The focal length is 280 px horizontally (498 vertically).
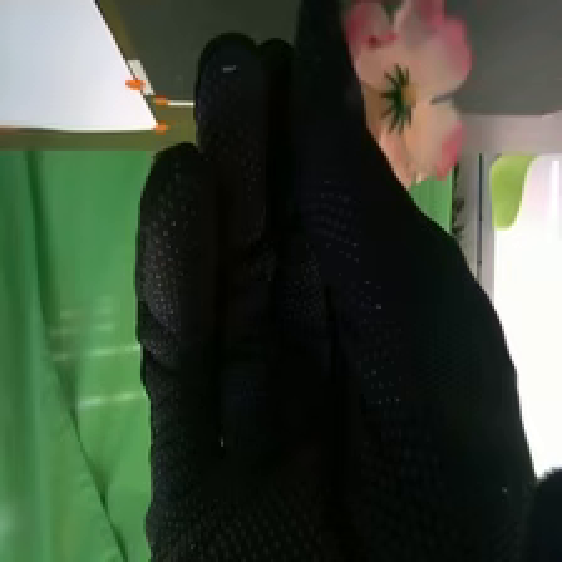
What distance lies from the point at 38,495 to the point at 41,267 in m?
0.49

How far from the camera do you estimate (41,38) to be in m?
0.16

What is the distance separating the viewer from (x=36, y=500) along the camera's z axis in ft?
3.50

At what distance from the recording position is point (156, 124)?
28.5cm

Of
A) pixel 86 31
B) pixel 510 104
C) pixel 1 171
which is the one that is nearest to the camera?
pixel 86 31

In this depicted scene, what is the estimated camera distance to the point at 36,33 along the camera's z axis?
0.16 m

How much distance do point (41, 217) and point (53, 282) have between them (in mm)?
144

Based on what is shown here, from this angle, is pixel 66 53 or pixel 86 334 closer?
pixel 66 53

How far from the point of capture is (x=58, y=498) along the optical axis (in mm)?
1099

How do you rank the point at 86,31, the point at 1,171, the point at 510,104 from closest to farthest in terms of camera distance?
the point at 86,31, the point at 510,104, the point at 1,171

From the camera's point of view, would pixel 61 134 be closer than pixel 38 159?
Yes

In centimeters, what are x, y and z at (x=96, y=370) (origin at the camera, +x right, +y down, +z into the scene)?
(-74.1, 20.3, 111.3)

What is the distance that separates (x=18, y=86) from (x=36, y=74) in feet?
0.09

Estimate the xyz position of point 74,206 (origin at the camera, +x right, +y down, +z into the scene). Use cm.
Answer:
(-79.2, -15.3, 106.1)

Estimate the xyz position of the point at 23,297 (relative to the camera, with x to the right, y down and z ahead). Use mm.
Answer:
(-957, 38, 1035)

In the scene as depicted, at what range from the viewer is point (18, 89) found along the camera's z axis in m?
0.21

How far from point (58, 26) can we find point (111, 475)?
1276mm

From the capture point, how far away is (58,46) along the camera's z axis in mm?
170

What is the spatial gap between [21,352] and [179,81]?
48.24 inches

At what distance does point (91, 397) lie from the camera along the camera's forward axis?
43.99 inches

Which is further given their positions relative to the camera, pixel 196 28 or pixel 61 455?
pixel 61 455

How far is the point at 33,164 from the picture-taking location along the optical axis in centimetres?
103.8

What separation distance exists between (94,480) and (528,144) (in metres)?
1.45
